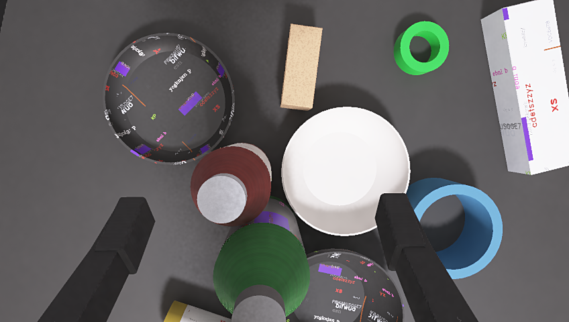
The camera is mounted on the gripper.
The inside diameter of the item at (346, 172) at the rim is 125 mm.
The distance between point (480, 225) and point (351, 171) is 145 mm.
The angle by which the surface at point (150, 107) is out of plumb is 90 degrees.
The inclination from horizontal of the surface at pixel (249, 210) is 61 degrees.
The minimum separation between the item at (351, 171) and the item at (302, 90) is 8 mm.
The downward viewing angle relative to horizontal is 85 degrees.
